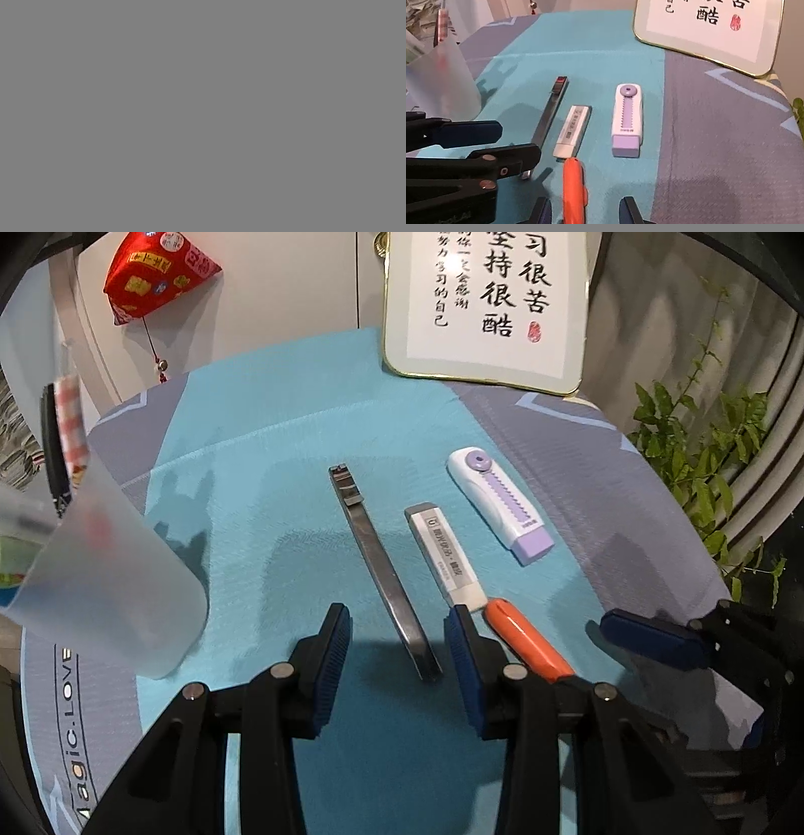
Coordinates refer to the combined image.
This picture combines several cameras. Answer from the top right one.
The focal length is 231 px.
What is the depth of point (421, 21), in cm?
86.7
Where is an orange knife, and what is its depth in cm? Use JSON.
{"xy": [574, 203], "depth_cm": 14.5}
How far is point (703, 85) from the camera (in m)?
0.214
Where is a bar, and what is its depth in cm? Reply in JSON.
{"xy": [549, 111], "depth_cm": 21.7}
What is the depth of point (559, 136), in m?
0.185
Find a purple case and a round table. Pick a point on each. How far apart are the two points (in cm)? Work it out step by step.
Purple case: at (626, 120), depth ~ 18.0 cm
Round table: at (736, 150), depth ~ 16.0 cm
Difference across the image ~ 9.4 cm
Depth difference = 18.0 - 16.0 = 2.0 cm
Distance = sqrt(difference across the image**2 + depth difference**2) = sqrt(9.4**2 + 2.0**2) = 9.6 cm
